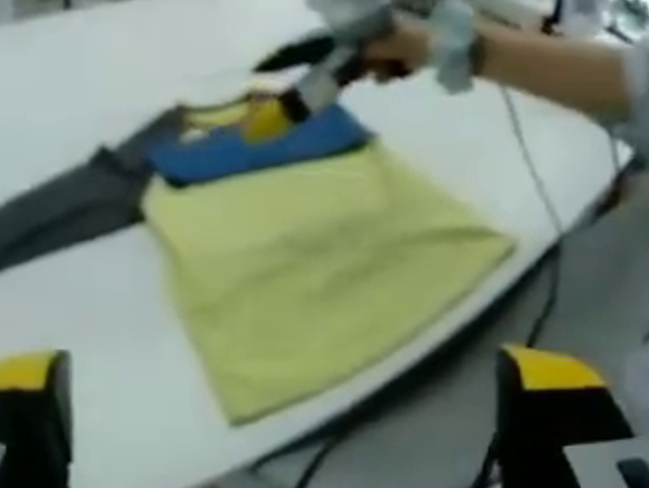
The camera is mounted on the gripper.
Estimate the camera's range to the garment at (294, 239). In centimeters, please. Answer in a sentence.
The depth of the garment at (294, 239) is 43.7 centimeters.
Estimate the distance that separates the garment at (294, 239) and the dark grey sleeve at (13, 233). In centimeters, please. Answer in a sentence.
Measured in 3D, the distance from the garment at (294, 239) to the dark grey sleeve at (13, 233) is 30.5 centimeters.
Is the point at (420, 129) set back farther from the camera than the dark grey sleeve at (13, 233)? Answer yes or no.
Yes.
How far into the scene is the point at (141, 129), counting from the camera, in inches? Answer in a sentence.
The estimated depth of the point at (141, 129) from the camera is 20.7 inches.
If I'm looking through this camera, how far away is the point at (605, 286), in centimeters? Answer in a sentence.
The point at (605, 286) appears at a camera distance of 36.3 centimeters.
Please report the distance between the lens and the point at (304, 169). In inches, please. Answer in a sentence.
The estimated depth of the point at (304, 169) from the camera is 20.5 inches.
